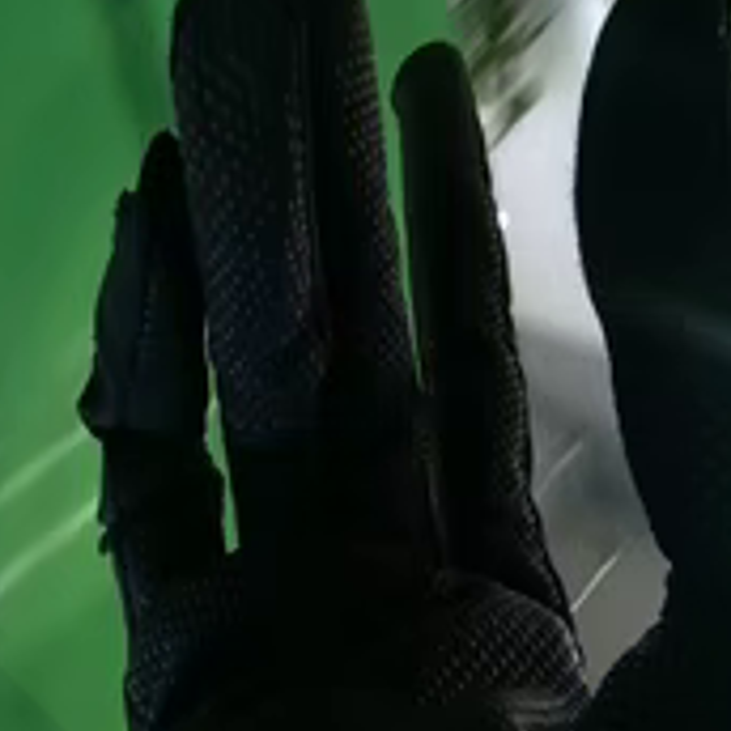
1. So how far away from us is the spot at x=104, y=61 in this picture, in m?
about 1.049 m
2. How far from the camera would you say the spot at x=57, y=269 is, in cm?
about 103.9 cm
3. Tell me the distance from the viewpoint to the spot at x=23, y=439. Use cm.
about 103.1 cm
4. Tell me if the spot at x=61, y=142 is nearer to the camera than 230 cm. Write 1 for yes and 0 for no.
1
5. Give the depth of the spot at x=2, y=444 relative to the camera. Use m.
about 1.012 m
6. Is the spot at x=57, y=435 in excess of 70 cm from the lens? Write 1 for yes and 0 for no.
1
